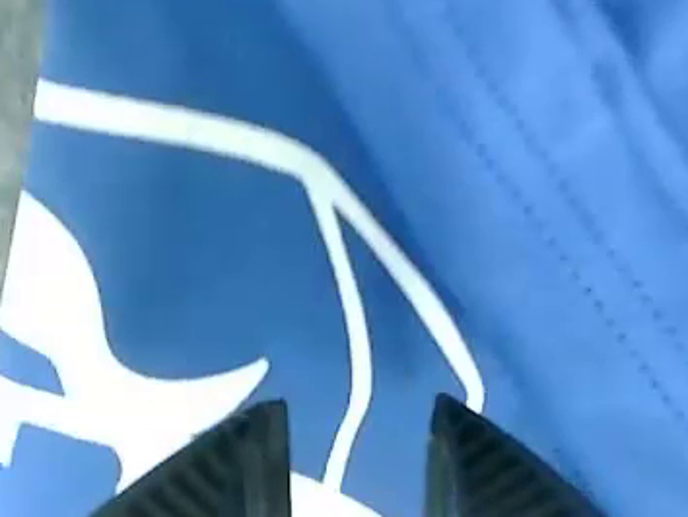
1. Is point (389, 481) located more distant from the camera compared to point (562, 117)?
yes
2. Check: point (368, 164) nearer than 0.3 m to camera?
yes
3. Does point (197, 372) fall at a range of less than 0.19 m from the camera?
yes
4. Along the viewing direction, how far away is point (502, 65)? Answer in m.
approx. 0.134 m
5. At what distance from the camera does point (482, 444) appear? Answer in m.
approx. 0.118 m
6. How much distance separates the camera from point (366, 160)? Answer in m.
approx. 0.143 m
